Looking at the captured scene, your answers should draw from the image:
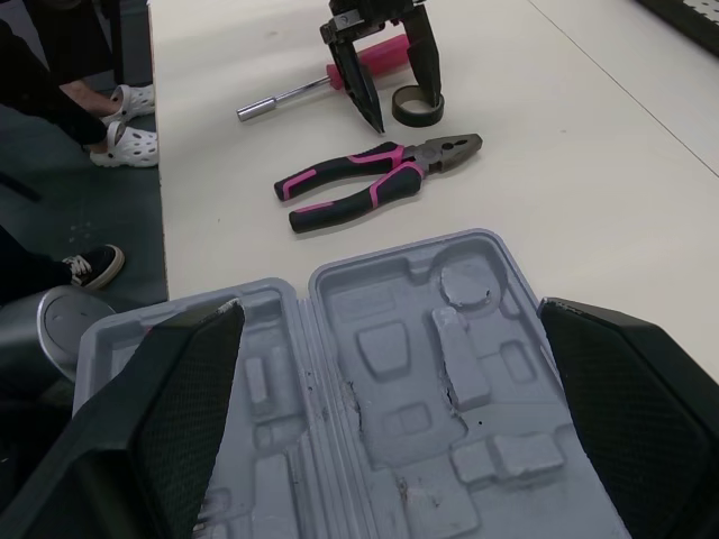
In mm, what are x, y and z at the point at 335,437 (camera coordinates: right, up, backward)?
(-11, -80, -209)

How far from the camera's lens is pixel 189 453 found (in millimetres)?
70

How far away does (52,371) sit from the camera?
30.0 centimetres

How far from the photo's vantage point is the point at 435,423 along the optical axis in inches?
8.61

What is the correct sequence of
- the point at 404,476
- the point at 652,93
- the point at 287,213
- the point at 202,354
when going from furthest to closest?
the point at 652,93 > the point at 287,213 > the point at 404,476 > the point at 202,354

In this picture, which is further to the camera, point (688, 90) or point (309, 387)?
point (688, 90)

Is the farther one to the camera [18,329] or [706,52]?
[706,52]

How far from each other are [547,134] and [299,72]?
0.758 ft

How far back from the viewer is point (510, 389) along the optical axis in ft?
0.73

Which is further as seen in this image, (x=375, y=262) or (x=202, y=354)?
(x=375, y=262)

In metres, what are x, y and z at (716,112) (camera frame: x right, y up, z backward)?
(0.308, 0.135, -0.371)

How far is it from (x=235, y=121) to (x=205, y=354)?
0.34 meters

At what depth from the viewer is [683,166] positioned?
0.34 m

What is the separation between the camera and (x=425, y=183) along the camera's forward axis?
12.76 inches

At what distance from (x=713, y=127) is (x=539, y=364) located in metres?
0.29

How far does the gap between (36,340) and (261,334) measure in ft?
0.56

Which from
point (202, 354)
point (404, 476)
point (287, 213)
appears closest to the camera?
point (202, 354)

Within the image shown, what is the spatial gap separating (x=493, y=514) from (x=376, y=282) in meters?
0.13

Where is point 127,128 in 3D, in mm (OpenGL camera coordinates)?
(-703, 433, -1329)

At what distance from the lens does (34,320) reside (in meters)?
0.30

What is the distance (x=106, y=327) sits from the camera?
24.7 centimetres

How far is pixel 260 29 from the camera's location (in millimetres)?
462

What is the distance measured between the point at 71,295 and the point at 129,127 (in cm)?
120.3
